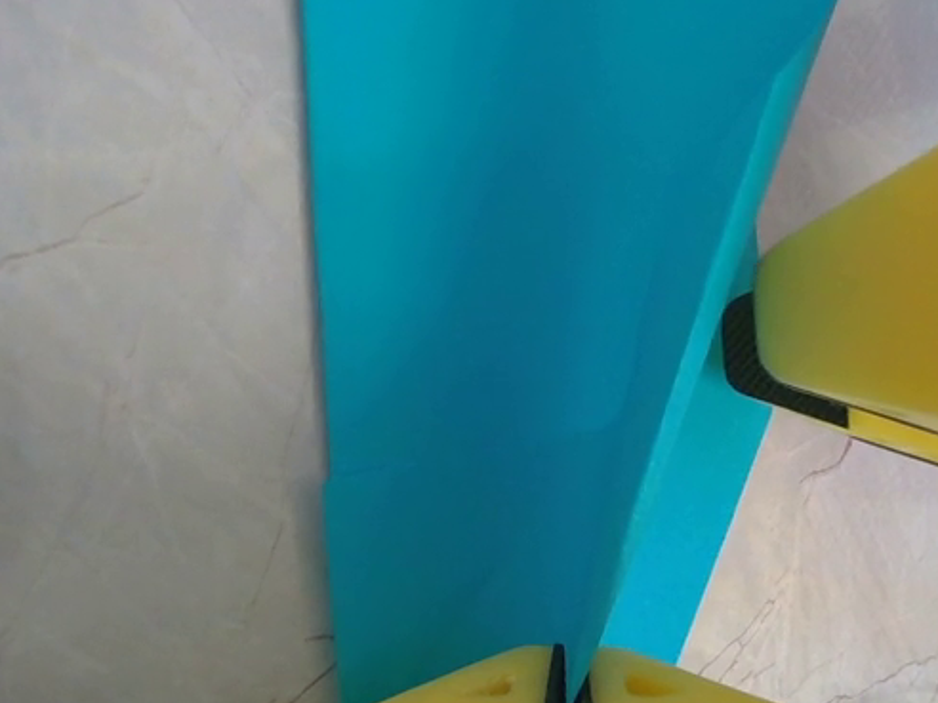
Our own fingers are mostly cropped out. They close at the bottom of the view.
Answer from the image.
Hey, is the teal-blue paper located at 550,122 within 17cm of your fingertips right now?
yes
